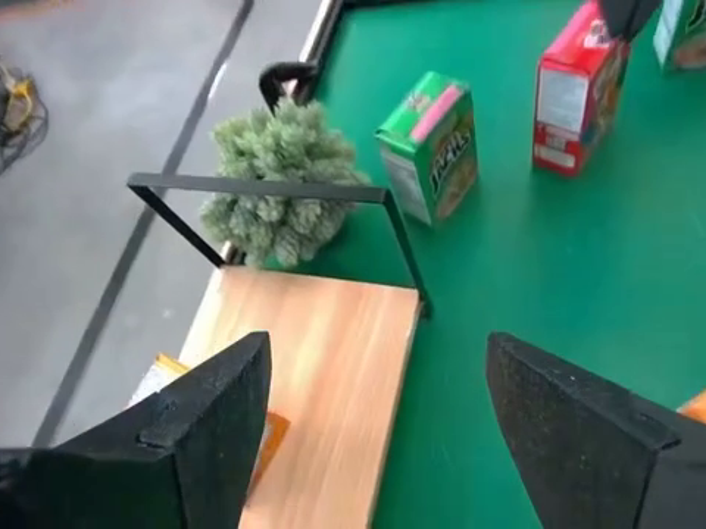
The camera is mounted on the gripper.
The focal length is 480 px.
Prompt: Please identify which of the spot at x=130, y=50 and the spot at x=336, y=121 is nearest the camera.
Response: Pretty sure it's the spot at x=336, y=121.

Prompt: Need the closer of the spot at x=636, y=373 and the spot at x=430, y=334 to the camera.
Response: Looks like the spot at x=636, y=373.

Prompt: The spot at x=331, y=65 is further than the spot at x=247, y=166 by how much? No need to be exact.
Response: It's 23 cm farther away.

